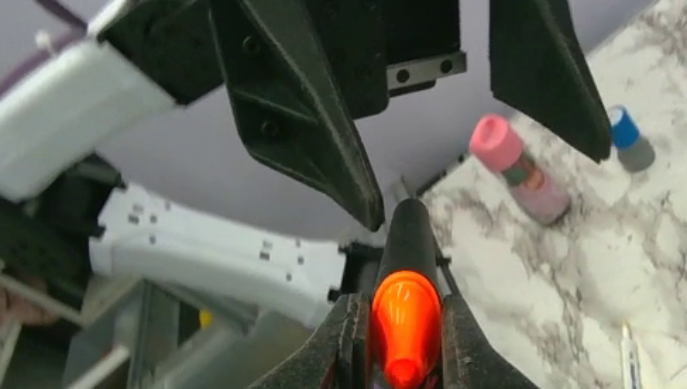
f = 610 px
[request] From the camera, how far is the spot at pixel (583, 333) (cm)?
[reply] 49.4 cm
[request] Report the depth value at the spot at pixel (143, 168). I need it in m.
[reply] 0.772 m
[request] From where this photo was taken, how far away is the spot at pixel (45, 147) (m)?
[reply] 0.421 m
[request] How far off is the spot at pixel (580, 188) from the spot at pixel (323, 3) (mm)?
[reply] 450 mm
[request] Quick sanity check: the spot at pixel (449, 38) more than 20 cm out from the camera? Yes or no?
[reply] Yes
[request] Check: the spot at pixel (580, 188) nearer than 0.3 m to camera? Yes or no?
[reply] No
